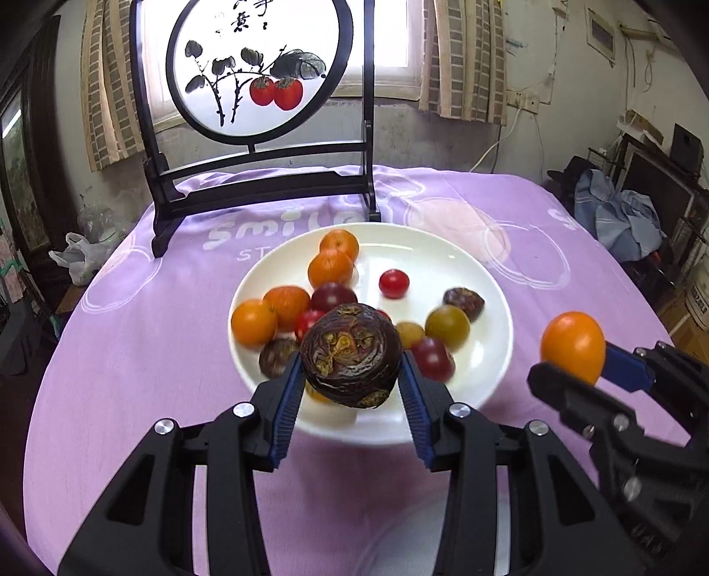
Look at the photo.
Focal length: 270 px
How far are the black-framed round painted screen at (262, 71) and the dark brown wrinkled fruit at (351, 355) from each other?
Somewhere around 0.363 m.
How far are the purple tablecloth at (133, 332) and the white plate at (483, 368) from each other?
Somewhere around 0.360 m.
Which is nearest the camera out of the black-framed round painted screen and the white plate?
The white plate, by the look of it.
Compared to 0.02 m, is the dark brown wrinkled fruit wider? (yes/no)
yes
